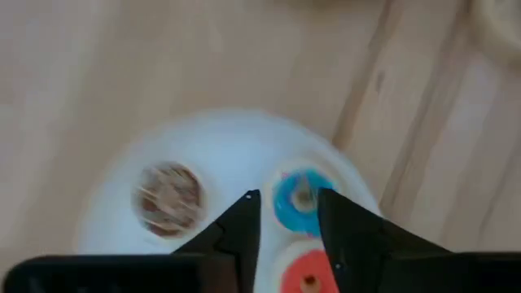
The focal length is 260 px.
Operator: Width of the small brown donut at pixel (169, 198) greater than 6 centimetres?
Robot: No
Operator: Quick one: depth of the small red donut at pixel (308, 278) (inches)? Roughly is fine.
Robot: 6 inches
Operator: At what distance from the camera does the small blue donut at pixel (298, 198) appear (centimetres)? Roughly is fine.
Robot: 16 centimetres
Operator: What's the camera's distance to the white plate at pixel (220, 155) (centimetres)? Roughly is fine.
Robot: 17 centimetres
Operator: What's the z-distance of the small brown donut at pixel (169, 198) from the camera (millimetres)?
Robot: 168 millimetres
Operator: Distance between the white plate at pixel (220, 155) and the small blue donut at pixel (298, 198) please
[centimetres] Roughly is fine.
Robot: 6 centimetres
